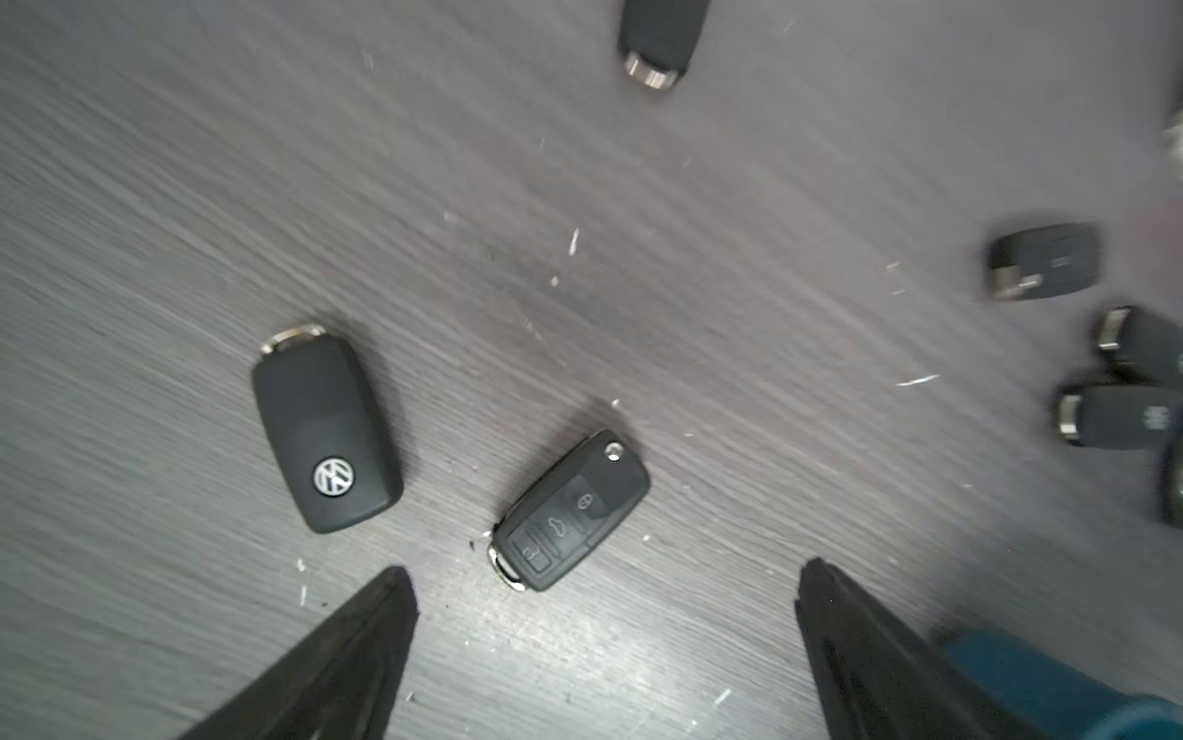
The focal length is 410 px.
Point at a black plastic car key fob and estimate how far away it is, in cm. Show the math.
Position in the image: (318, 407)
Edge pixels: (284, 332), (364, 519)
Size in the image = sqrt((364 - 284)**2 + (519 - 332)**2) = 203 px
True size ~ 7.1 cm
Distance from the camera = focal length * true size / size in the image = 410 * 7.1 / 203 = 14.3 cm
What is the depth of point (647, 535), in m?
0.183
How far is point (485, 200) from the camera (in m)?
0.168
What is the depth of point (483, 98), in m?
0.168
